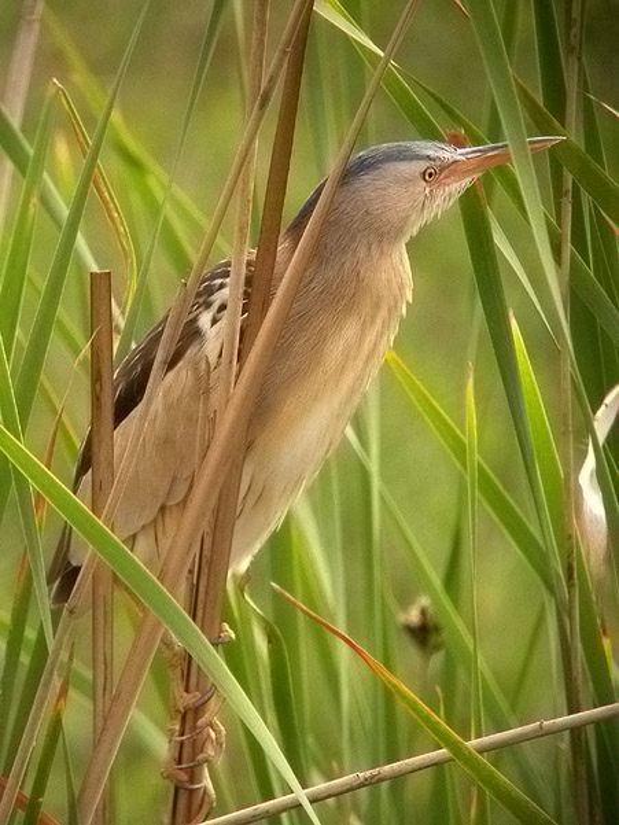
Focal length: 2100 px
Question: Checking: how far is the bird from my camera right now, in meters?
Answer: That's 0.842 m.

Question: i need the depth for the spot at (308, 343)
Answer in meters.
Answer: Around 0.845 m.

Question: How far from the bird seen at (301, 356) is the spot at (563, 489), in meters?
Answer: Just about 0.135 m.

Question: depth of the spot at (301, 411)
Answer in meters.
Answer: Roughly 0.840 m.

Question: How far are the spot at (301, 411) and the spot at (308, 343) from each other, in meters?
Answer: Just about 0.028 m.

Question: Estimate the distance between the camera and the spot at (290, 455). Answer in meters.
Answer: The depth is 0.850 m.

